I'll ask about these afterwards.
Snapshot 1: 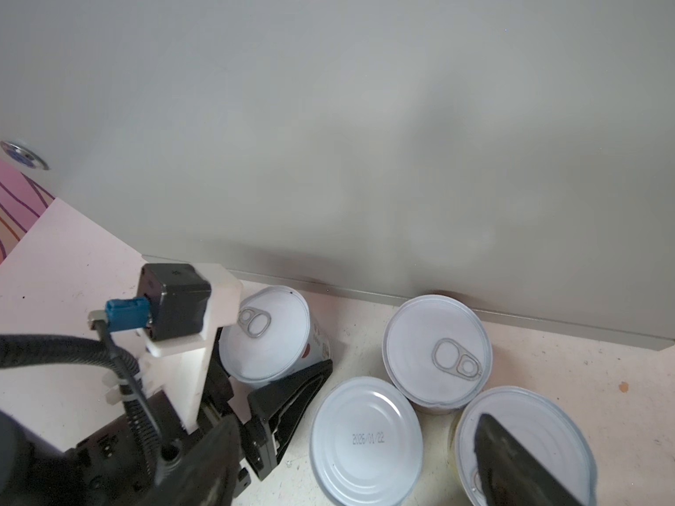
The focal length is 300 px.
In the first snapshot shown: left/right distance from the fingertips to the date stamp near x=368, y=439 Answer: right 13 mm
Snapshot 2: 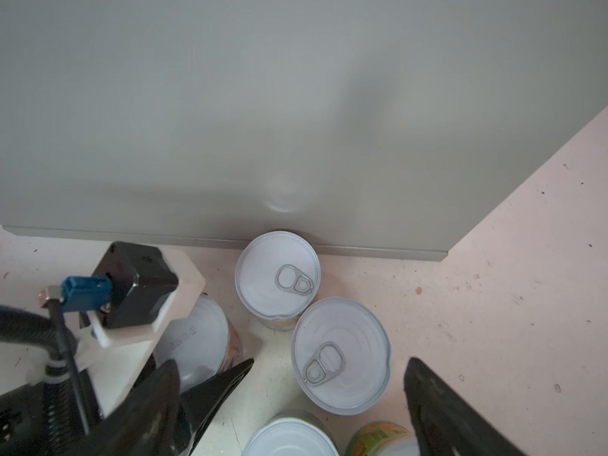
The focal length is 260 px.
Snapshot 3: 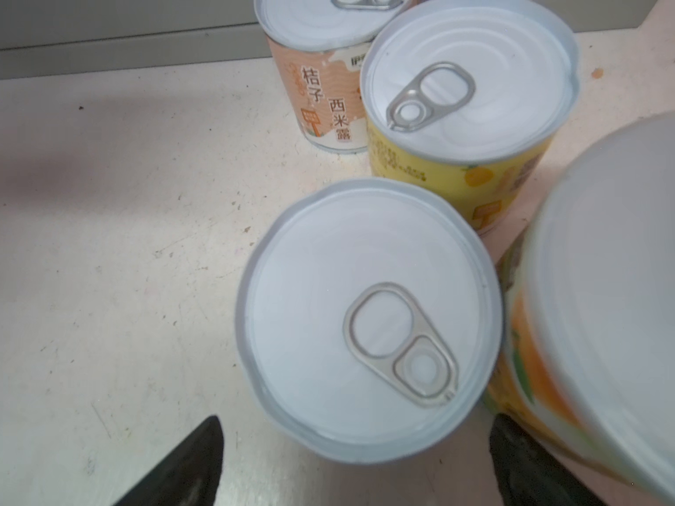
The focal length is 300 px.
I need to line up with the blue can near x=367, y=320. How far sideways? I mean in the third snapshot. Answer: right 5 mm
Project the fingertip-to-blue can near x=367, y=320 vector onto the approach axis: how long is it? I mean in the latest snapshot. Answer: 6 mm
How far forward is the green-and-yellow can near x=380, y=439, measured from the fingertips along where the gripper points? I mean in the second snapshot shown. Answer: 30 mm
